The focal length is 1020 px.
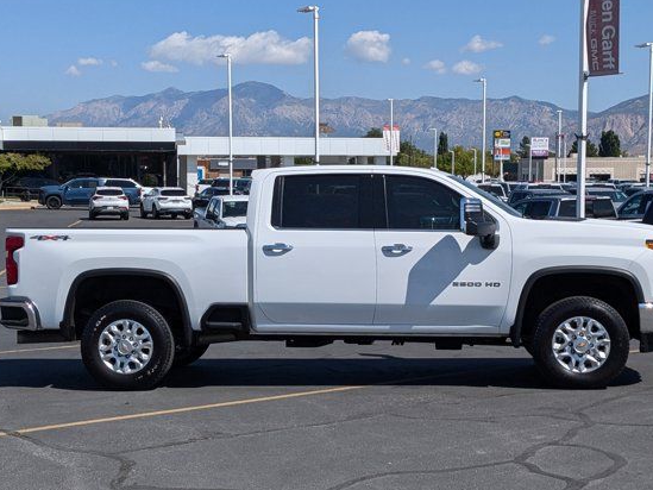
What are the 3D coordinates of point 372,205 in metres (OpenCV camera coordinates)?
(0.43, -0.37, 9.53)

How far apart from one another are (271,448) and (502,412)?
2194 millimetres

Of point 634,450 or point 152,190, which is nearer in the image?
point 634,450

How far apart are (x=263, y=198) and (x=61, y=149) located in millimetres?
62290

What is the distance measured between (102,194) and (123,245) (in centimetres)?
3895

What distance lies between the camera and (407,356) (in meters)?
11.7

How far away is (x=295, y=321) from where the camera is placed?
9.48 metres

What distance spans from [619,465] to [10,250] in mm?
5895

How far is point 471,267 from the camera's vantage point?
30.6 ft

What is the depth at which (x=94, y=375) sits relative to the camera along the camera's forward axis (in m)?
9.67

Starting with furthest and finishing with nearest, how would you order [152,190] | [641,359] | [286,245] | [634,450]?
[152,190] → [641,359] → [286,245] → [634,450]

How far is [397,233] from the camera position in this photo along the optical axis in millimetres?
9373

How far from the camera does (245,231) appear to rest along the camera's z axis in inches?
376

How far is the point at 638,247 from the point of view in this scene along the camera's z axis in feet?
30.5

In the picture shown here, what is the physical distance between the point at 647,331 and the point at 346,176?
3.12 metres

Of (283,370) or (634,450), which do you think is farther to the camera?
(283,370)

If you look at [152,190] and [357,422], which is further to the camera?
[152,190]

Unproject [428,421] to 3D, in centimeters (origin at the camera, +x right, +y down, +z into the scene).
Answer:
(83, 144, 833)

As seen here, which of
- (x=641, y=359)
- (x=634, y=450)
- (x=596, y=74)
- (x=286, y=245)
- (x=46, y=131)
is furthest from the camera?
(x=46, y=131)

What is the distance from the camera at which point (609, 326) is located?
368 inches

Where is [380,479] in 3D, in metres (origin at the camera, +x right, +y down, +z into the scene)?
(0.35, 1.53, 6.70)

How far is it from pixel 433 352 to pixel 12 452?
5.60 meters

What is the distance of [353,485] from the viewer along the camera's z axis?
6577mm
